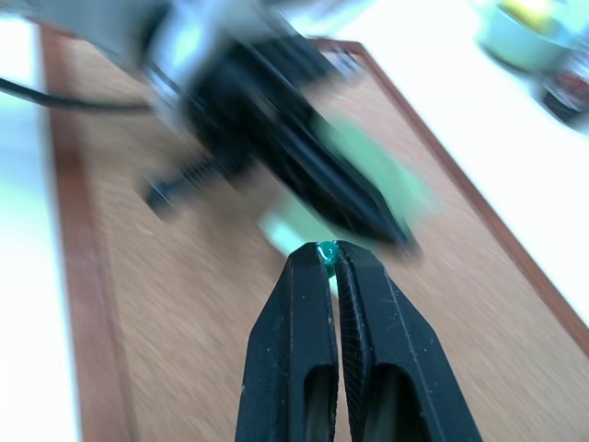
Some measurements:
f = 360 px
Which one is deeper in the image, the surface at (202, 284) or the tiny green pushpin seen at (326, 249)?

The surface at (202, 284)

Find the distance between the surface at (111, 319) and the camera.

15.8 cm

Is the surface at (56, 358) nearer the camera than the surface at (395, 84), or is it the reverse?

The surface at (56, 358)

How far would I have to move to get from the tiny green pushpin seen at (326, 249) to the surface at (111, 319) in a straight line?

11.3 cm

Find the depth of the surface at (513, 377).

20.4 cm

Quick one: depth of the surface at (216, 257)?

19.1 cm

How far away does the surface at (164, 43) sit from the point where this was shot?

13.8 cm

